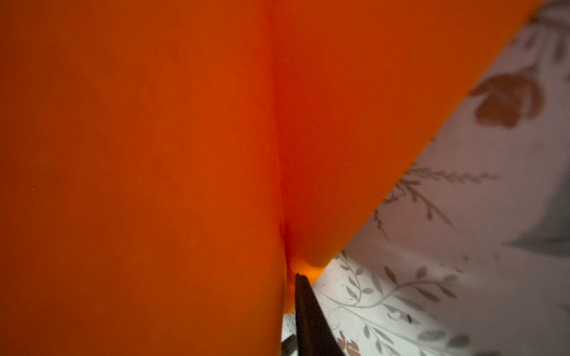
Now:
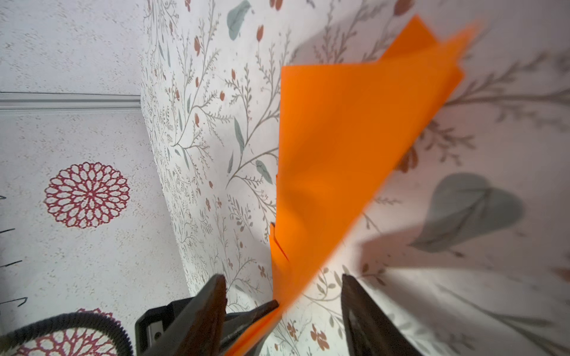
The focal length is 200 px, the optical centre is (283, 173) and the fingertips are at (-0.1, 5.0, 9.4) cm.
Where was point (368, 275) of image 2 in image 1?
[425, 283]
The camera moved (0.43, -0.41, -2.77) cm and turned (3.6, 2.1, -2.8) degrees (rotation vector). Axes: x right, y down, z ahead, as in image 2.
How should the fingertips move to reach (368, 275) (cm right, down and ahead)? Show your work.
Match in image 1: (425, 283)
Lens distortion: small
Without the rotation = (425, 283) rotated by (-3.6, -2.1, 2.8) degrees = (414, 304)
Shift in x = 414 - 368 = 46 px
Pixels from centre = 414 - 283 = 131 px
Depth = (focal length · move right - pixels from centre · move ahead) / shift = (200 · 0.43 - 131 · (-2.77)) / 46 = (86 - (-362.87)) / 46 = 448.87 / 46 = 9.8 cm
Right of the camera ≈ 4.2 cm
Down from the camera ≈ 4.7 cm
From the fingertips = (right, down, depth) - fingertips = (4.2, 4.7, 9.8) - (-0.1, 5.0, 9.4) = (4.3, -0.3, 0.4) cm
Is that point where the fingertips would close? maybe
